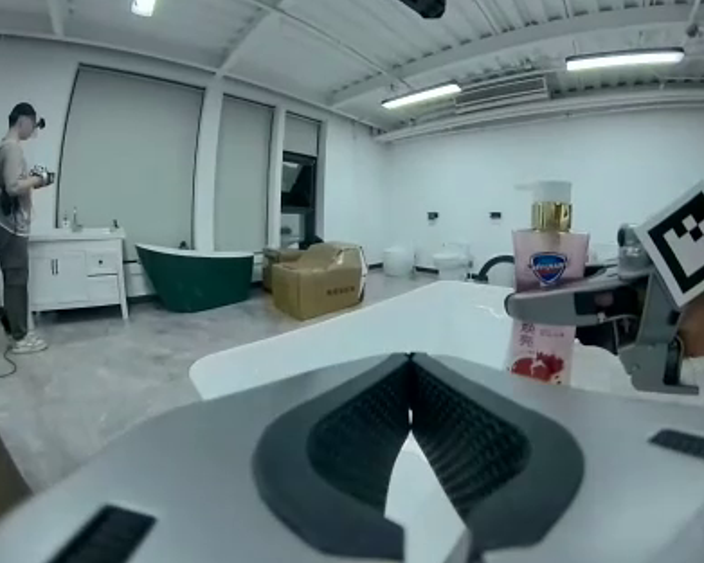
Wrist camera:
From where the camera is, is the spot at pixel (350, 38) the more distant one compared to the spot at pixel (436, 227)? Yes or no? no
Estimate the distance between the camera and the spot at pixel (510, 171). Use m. about 3.30 m
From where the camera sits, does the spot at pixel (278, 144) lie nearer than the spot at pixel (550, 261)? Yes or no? no
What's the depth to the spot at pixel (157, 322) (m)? about 2.34 m
